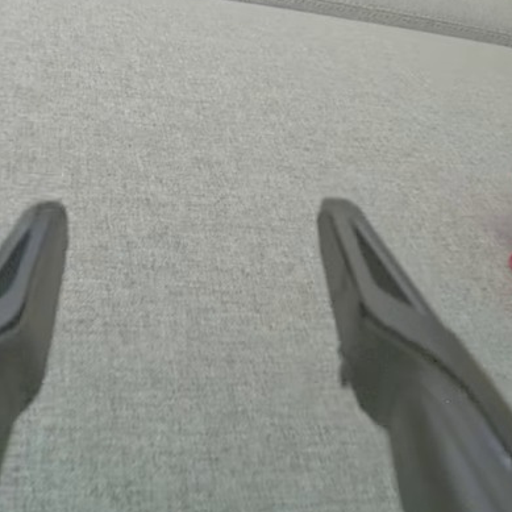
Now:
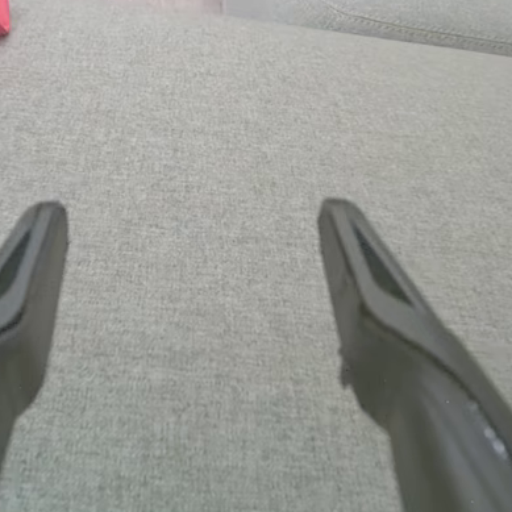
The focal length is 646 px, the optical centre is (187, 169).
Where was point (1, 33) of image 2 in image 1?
out of view
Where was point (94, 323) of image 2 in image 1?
out of view
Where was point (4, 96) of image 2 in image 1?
out of view
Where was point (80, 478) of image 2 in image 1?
out of view
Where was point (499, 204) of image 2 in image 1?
[287, 173]
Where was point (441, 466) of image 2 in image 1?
on the gripper
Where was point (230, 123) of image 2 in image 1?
out of view
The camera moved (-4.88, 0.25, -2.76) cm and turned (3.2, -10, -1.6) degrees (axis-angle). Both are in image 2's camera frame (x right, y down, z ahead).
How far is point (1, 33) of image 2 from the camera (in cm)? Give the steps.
Match in image 1: out of view, so can't triangulate
Depth by eye ~ 35.0 cm
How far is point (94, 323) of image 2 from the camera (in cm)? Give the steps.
Match in image 1: out of view, so can't triangulate
Depth by eye ~ 19.4 cm
